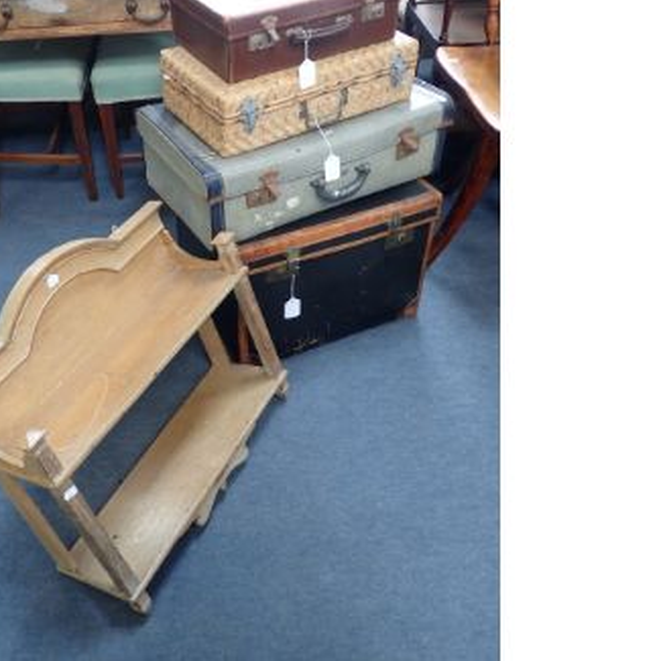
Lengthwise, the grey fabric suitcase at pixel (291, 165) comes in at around 0.6 meters.
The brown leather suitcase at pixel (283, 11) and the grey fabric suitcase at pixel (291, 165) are 0.3 meters apart.
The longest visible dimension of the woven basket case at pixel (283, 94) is 0.5 meters.
